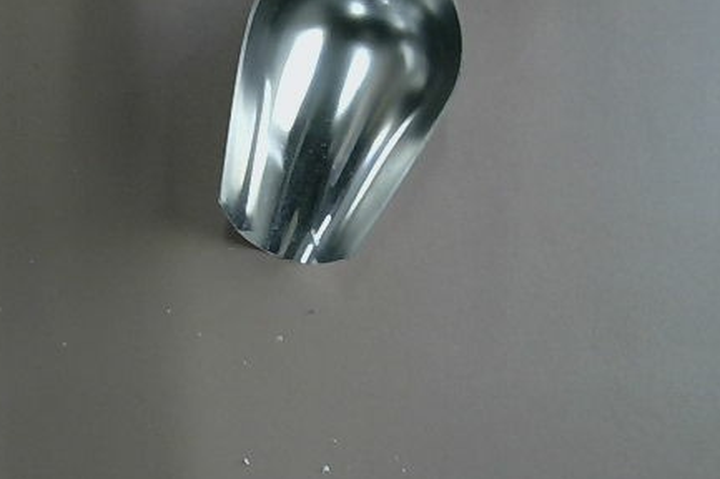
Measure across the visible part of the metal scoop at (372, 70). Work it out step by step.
Actual span ~ 9.5 cm
Opposite edges: (243, 43), (453, 87)
Span in pixels = sqrt((453 - 243)**2 + (87 - 43)**2) = 215 px
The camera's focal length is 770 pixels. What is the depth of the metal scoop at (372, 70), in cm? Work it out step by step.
Depth = focal length * actual span / span in pixels = 770 * 9.5 / 215 = 34.0 cm
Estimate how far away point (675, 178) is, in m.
0.38
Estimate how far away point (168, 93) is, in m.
0.38
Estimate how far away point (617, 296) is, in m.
0.38
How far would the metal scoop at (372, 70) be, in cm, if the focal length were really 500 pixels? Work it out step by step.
Depth = focal length * actual span / span in pixels = 500 * 9.5 / 215 = 22.1 cm
